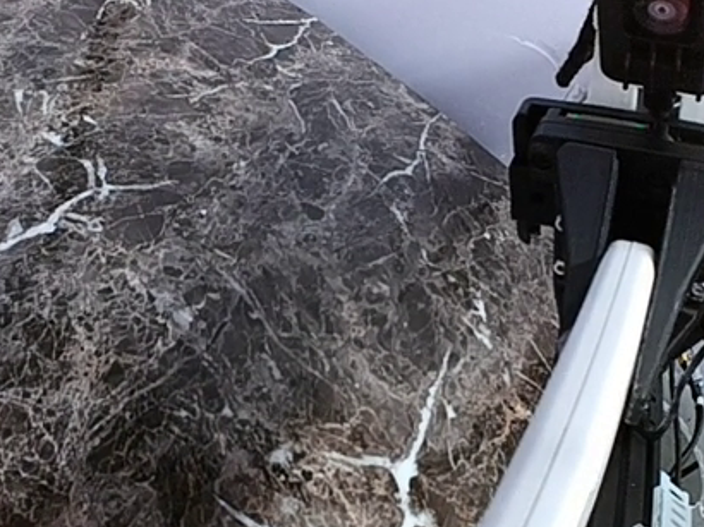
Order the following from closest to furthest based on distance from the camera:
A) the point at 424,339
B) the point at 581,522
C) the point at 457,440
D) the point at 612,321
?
the point at 581,522 → the point at 612,321 → the point at 457,440 → the point at 424,339

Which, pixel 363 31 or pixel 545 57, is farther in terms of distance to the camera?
pixel 363 31

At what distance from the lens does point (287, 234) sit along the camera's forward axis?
0.355m

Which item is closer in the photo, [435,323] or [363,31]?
[435,323]

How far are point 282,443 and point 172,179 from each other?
16.9cm

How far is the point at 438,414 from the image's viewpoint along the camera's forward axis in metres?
0.320

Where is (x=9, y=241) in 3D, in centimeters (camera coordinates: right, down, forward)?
(-16.3, -1.4, 25.0)

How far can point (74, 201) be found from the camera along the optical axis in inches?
11.26

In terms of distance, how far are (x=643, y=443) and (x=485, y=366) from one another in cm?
16.5

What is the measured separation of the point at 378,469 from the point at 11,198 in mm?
230

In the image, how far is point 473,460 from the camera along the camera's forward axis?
31.0cm

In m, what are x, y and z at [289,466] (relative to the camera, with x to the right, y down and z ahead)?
(-0.029, 0.090, 0.251)

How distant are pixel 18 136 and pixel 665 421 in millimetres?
479

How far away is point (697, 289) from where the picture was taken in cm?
17.9

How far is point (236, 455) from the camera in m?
0.242

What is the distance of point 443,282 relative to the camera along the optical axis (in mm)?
406

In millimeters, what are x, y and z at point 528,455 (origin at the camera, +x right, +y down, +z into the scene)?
(31, 34, 98)

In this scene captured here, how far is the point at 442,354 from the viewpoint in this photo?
35.4cm

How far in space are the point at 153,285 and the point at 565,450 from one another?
22.9 centimetres

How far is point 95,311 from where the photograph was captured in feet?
0.827

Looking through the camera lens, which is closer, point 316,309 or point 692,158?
point 692,158

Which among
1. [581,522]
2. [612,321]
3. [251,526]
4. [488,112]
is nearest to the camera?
[581,522]

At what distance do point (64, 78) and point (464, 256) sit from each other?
31.5 centimetres
